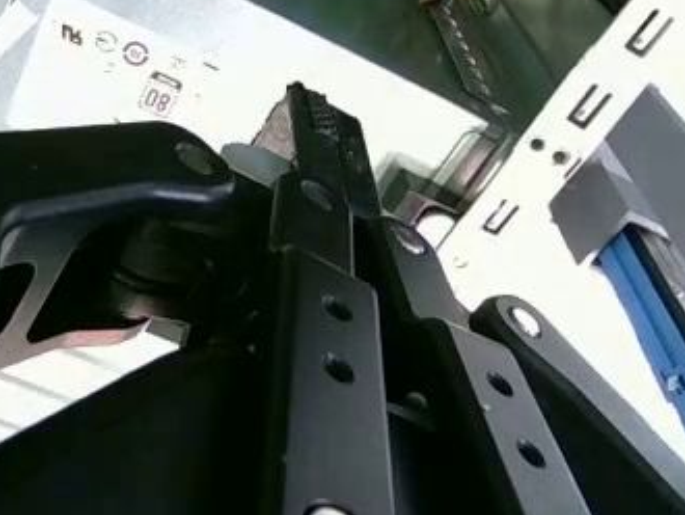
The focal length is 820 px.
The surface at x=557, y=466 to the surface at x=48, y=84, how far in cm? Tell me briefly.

My estimate is 17.1 centimeters.

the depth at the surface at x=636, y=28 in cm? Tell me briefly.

Estimated at 19.6 centimeters.

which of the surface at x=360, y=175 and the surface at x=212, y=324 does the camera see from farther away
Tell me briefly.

The farther one is the surface at x=360, y=175.

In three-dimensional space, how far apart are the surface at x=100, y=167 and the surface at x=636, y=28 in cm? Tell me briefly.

14.5 centimeters

